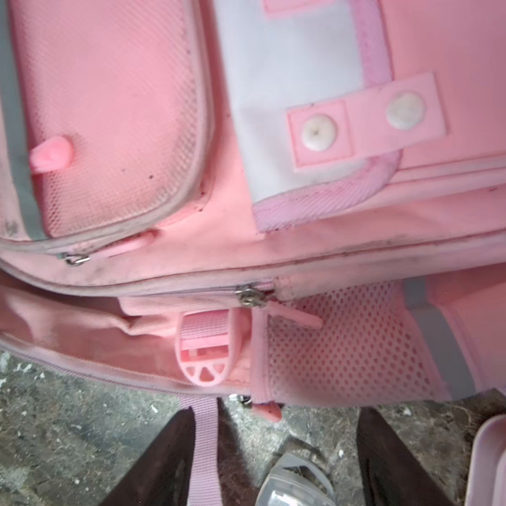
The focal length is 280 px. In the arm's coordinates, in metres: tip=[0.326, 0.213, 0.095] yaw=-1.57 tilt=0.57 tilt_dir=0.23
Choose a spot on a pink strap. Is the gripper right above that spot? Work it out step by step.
Pink strap: at (205, 485)
Spot straight below the gripper: (281, 388)
Error right in the image ≈ -0.053 m
Error up in the image ≈ -0.073 m
Image right, in the arm's axes = (cos(yaw), sin(yaw)) = (cos(-1.57), sin(-1.57)) = (0.001, -1.000)
Image up, in the arm's axes = (-sin(yaw), cos(yaw)) = (1.000, 0.001)
Move = error right * image right + error up * image up = -0.053 * (0.001, -1.000) + (-0.073) * (1.000, 0.001) = (-0.073, 0.053) m
New position = tip + move = (0.326, 0.213) + (-0.073, 0.053) = (0.253, 0.266) m
Length of the move = sqrt((-0.073)^2 + 0.053^2) = 0.090 m
Lined up (within 0.02 m)? 0.090 >= 0.02, so no
